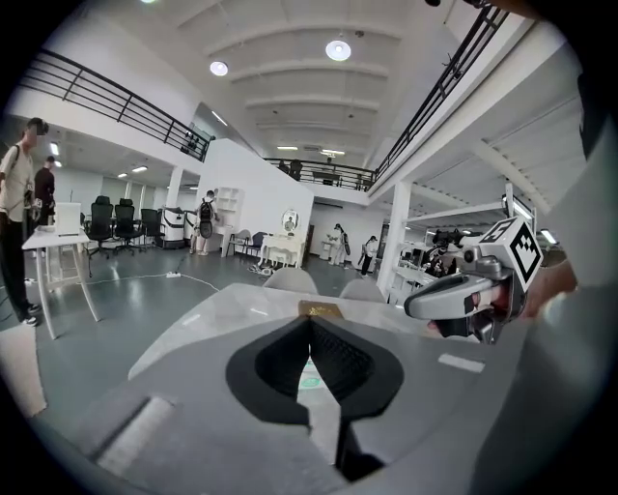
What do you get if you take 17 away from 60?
Taking 17 away from 60 leaves 43.
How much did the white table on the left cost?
I can't tell from a photo.
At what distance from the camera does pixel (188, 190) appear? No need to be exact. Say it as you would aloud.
twenty feet
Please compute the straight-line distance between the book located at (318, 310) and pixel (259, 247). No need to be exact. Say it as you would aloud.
eleven feet
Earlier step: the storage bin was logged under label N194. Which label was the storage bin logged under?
N194
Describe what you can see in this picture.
A fisheye view past black gripper jaws shows a table with a small brown object on it, a handheld device with a black-and-white marker at the right, and a large white hall with a balcony, office chairs and several people.
